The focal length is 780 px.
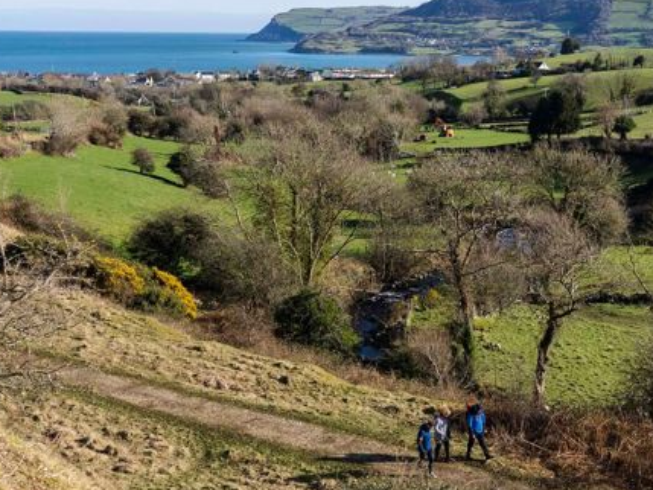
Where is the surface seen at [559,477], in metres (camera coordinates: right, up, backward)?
(4.86, -4.85, -15.84)

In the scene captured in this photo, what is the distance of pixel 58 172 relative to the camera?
55151mm

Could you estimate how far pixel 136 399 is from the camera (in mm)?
18484

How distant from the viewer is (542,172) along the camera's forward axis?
2064 inches

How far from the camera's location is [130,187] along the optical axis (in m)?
57.1

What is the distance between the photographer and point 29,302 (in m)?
15.3

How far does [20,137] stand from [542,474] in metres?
57.5

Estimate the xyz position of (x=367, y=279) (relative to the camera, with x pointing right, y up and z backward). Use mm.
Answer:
(2391, -1989, -45296)

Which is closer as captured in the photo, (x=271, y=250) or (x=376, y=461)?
(x=376, y=461)

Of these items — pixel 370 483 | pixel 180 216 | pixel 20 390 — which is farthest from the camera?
pixel 180 216

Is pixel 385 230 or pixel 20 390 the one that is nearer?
pixel 20 390

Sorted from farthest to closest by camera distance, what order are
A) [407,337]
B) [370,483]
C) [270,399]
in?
[407,337]
[270,399]
[370,483]

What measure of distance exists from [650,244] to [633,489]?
41.4 m

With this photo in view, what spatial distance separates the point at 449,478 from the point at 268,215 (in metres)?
24.5

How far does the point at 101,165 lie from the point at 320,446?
49590 millimetres

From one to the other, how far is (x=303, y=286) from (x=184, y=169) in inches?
1233

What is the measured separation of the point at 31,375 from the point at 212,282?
23280 millimetres

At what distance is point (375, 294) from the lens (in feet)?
142

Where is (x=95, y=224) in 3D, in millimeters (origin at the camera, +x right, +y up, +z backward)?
(-13354, 1139, -46997)

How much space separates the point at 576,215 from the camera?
5058 cm

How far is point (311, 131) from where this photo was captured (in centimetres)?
4865

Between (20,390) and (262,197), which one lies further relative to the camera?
(262,197)

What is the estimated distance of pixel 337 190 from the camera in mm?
37306
